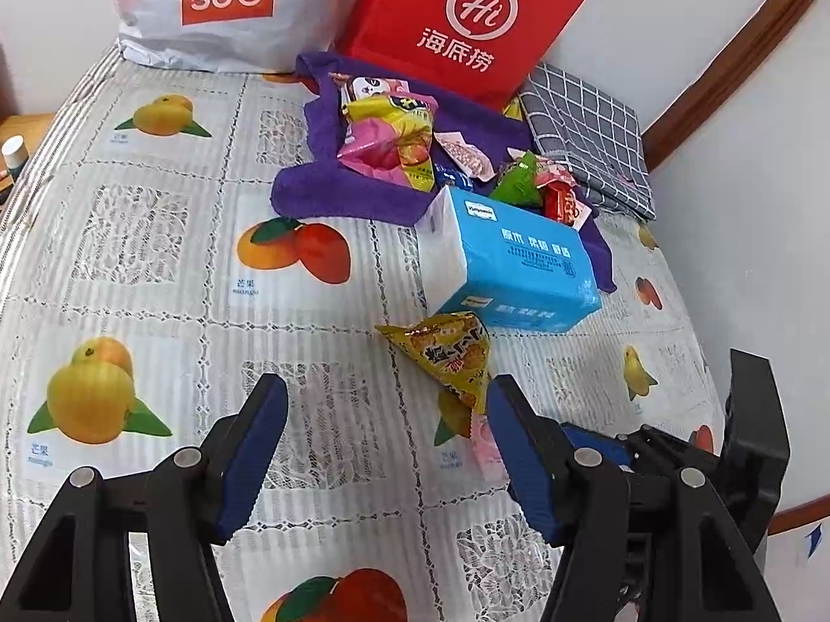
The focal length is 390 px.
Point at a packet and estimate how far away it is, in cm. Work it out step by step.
Pixel: (451, 346)
Endpoints: (427, 373), (476, 316)
Span in pixels = √((476 − 427)² + (373 − 316)²) = 75 px
Physical span ≈ 5.1 cm
Depth = focal length × physical span / span in pixels = 390 × 5.1 / 75 = 26.5 cm
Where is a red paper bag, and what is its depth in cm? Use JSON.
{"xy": [464, 0], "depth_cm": 33.2}
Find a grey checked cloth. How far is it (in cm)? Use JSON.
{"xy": [580, 128], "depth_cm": 52.9}
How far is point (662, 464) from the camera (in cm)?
17.7
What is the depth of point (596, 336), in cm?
36.4
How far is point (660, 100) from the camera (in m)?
0.590
